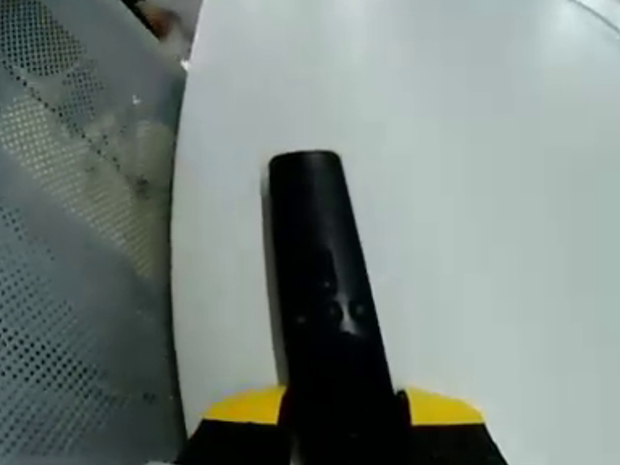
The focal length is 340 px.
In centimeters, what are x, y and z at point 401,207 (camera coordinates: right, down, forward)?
(4.5, -1.2, 16.7)

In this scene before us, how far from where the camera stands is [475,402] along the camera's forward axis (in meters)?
0.118

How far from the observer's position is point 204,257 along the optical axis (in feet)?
0.522

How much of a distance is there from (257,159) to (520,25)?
34.3 centimetres

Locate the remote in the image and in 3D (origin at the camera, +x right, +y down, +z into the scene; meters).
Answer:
(326,294), at (0.006, 0.023, 0.127)

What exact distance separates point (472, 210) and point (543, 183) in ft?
0.194

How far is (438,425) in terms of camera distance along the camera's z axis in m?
0.076

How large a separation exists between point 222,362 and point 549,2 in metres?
0.613

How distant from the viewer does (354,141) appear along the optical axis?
0.190 meters

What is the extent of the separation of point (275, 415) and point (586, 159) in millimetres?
247

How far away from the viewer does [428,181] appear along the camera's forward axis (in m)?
0.173

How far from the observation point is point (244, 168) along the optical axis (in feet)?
0.605

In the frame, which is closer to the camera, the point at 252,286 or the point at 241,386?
the point at 241,386

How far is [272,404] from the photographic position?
0.092 meters

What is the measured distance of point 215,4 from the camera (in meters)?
0.312

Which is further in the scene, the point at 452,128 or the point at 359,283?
the point at 452,128

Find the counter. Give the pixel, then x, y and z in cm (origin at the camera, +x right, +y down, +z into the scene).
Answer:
(551, 180), at (14.8, -3.2, 17.1)

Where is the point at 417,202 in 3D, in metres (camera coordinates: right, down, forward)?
(0.054, -0.015, 0.167)

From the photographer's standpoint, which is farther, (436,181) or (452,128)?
(452,128)
